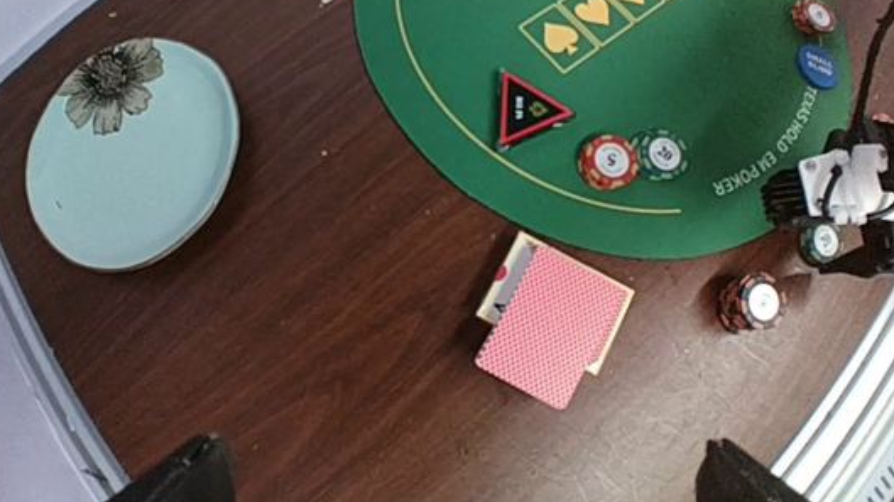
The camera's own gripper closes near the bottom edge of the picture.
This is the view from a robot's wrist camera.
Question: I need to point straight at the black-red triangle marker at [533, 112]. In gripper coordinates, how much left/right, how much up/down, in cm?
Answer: 5.4cm right, 3.8cm down

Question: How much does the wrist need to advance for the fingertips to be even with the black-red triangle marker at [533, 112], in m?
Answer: 0.345m

